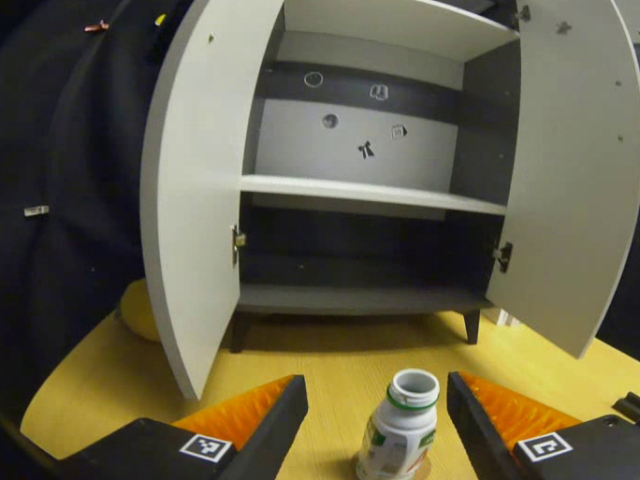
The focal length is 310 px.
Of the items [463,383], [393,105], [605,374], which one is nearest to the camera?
[463,383]

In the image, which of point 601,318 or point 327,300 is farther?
point 327,300

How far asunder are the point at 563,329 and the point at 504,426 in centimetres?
34.9

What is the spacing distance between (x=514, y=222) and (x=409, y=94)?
0.45 metres

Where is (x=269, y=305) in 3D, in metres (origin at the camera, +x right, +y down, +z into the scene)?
(-0.081, 0.113, 0.448)

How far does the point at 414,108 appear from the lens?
64.3 cm

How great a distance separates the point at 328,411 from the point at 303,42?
0.86 metres

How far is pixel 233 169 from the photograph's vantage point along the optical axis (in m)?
0.35

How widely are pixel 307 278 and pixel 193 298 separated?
336mm

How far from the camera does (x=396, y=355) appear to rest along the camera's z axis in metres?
0.50

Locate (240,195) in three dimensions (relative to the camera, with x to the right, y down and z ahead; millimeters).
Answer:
(-127, -79, 460)

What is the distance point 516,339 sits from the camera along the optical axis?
0.52 metres

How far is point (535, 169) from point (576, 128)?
10.8 cm

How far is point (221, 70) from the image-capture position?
0.22 metres

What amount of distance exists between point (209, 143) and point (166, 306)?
162 millimetres

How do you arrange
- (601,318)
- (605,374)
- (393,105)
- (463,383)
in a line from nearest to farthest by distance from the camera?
(463,383)
(601,318)
(605,374)
(393,105)

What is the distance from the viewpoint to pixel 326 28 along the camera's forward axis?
560mm

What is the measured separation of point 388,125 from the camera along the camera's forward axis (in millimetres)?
651

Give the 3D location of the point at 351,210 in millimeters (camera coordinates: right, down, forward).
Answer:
(71, -76, 682)

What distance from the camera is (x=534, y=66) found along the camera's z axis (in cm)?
33.1

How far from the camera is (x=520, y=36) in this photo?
347 mm

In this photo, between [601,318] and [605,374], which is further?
[605,374]

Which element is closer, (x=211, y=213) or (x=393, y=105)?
(x=211, y=213)
